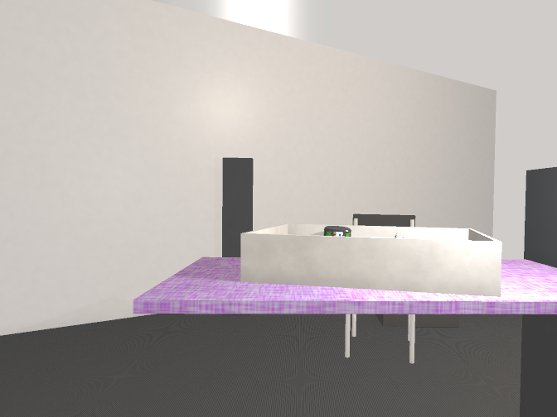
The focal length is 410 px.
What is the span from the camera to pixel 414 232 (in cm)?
127.2

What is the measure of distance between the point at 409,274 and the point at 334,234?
35.7cm

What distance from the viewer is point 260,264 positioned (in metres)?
1.011

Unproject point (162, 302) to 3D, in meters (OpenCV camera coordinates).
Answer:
(-0.235, 0.192, 0.859)

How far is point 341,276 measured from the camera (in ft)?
3.124

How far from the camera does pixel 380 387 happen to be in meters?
2.043

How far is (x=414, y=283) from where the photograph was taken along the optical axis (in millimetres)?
904

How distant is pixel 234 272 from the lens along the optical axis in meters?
1.150

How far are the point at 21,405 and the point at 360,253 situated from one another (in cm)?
188.3

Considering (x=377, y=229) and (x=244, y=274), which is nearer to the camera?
(x=244, y=274)

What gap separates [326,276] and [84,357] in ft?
6.973

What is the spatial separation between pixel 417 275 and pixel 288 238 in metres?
0.310

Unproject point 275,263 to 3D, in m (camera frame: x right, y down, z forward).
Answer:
(-0.006, 0.134, 0.999)

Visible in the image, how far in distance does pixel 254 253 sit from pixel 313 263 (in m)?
0.149

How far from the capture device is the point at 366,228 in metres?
1.316

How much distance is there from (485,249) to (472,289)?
92 mm

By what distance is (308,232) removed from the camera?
4.506 feet

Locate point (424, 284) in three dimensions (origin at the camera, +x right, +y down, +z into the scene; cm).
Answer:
(32.9, 17.1, 89.7)

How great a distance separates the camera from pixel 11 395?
81.96 inches
